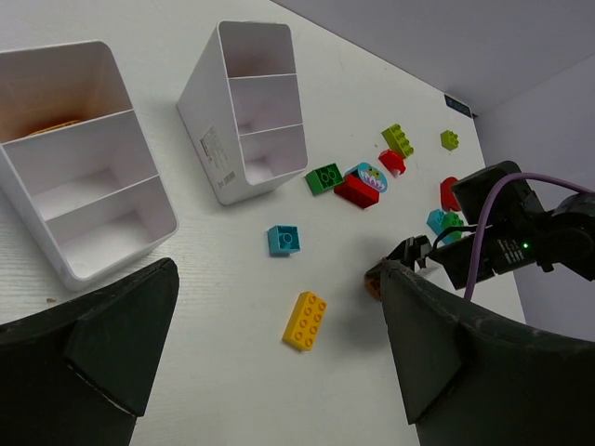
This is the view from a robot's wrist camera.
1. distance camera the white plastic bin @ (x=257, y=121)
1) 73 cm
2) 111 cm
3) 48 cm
3) 48 cm
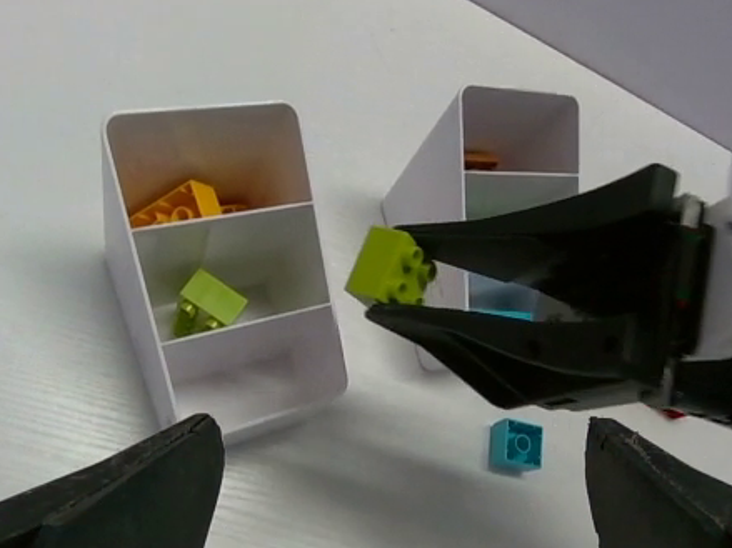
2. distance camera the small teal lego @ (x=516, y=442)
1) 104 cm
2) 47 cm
2) 47 cm
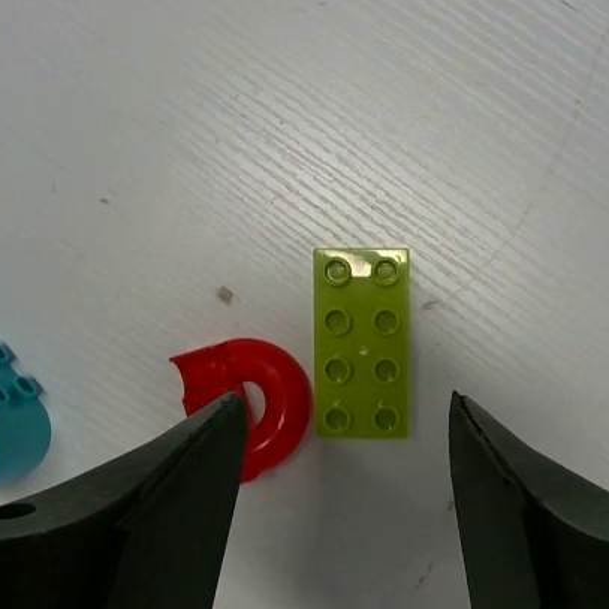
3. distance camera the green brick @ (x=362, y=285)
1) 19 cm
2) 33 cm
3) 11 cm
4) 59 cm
1) 19 cm
